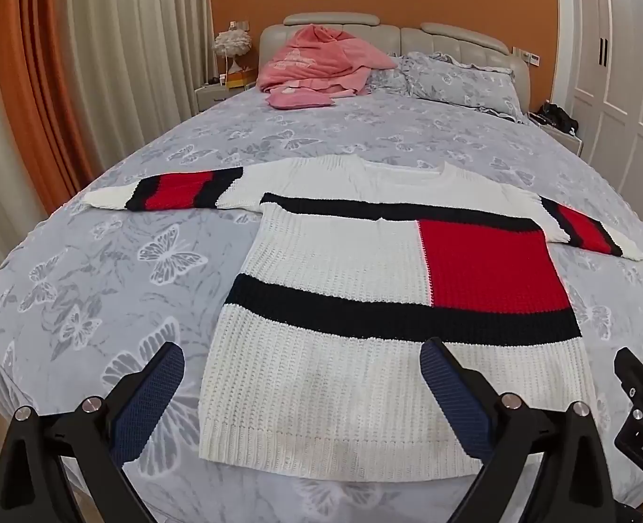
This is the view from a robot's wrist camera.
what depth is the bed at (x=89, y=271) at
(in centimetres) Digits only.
32.7
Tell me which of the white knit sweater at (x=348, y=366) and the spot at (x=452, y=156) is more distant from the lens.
spot at (x=452, y=156)
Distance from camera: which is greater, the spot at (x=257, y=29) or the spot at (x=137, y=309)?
spot at (x=257, y=29)
